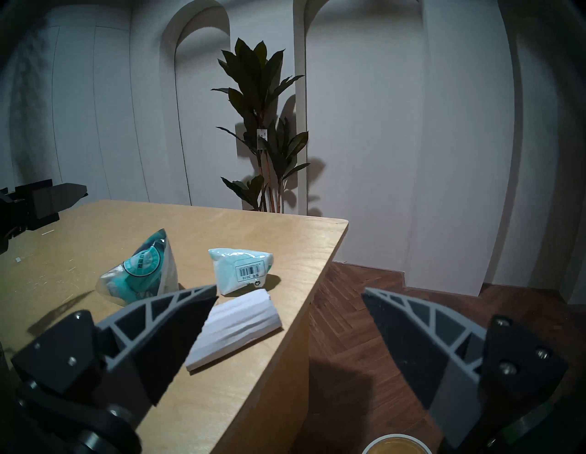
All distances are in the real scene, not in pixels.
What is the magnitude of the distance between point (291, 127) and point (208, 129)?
0.904 metres

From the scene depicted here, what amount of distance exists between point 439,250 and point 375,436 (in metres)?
1.098

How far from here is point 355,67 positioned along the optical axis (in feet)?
4.391

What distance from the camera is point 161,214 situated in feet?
2.152

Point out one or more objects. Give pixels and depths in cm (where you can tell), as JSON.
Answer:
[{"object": "pale blue barcoded packet", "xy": [240, 269], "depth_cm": 27.6}, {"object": "white ribbed wrapper", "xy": [237, 326], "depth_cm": 19.5}, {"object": "teal-and-clear blister pack", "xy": [142, 272]}, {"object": "cream trash bin", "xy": [396, 444]}]

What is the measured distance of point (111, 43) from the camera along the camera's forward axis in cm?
150.9

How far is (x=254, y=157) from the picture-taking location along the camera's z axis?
163.8 cm

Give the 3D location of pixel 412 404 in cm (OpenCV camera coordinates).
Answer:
(48.0, 69.5, 73.9)

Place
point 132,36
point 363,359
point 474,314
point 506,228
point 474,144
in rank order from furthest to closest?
point 132,36 > point 506,228 > point 474,314 > point 474,144 > point 363,359

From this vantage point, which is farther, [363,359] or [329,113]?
[329,113]

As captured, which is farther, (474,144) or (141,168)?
(141,168)

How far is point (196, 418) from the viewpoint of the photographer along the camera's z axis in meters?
0.139

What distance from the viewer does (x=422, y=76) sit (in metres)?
1.197

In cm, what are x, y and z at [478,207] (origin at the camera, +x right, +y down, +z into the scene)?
(109.4, -11.6, 115.1)

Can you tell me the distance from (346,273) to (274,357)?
155.2cm

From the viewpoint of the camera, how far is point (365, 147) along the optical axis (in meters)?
1.486

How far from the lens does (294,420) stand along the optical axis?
601mm

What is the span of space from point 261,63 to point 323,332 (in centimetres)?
149.9
